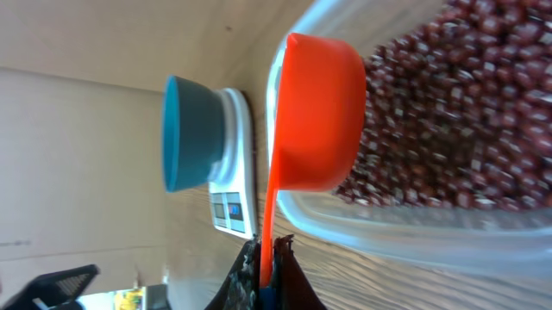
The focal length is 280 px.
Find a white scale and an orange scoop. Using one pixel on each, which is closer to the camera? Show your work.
White scale: pixel (233, 183), depth ≈ 39.0 cm
Orange scoop: pixel (323, 81), depth ≈ 9.6 cm
Depths: 9.6 < 39.0
Closer: orange scoop
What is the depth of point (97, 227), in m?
1.013
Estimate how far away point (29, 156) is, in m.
0.915
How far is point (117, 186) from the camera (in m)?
1.047
